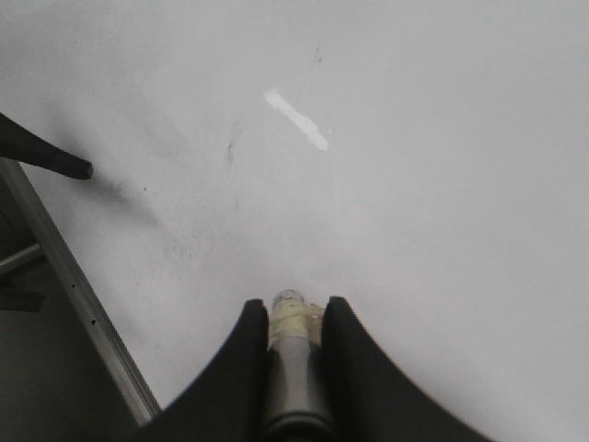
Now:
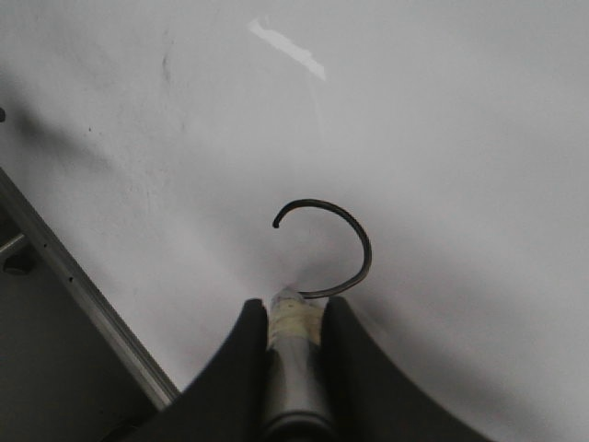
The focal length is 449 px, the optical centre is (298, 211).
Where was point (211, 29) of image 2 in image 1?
[277, 127]
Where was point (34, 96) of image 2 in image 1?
[96, 150]
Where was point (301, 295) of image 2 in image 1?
hidden
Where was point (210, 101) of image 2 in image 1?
[265, 186]
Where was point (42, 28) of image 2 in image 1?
[118, 94]
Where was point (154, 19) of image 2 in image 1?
[227, 110]
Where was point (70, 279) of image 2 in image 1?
[92, 322]
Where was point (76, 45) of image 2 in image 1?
[148, 116]
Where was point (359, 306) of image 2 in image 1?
hidden
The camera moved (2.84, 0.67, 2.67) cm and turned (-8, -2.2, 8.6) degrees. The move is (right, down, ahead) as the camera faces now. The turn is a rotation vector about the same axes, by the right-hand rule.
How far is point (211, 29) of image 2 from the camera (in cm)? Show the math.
Match in image 1: (277, 127)
Lens distortion: small
Without the rotation = (277, 127) rotated by (8, 2.2, -8.6) degrees = (276, 63)
Disparity in x = 276 − 211 = 65 px
Pixels from centre = 276 − 298 = -22 px
Depth = (focal length × move right − pixels from centre × move ahead) ÷ disparity = (449 × 2.84 − (-22) × 2.67) ÷ 65 = (1275.16 − (-58.74)) ÷ 65 = 1333.9 ÷ 65 = 20.5 cm
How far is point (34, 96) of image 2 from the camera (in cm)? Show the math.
Match in image 1: (96, 150)
Lens distortion: small
Without the rotation = (96, 150) rotated by (8, 2.2, -8.6) degrees = (100, 117)
Disparity in x = 100 − 34 = 66 px
Pixels from centre = 100 − 298 = -198 px
Depth = (focal length × move right − pixels from centre × move ahead) ÷ disparity = (449 × 2.84 − (-198) × 2.67) ÷ 66 = (1275.16 − (-528.66)) ÷ 66 = 1803.82 ÷ 66 = 27.3 cm
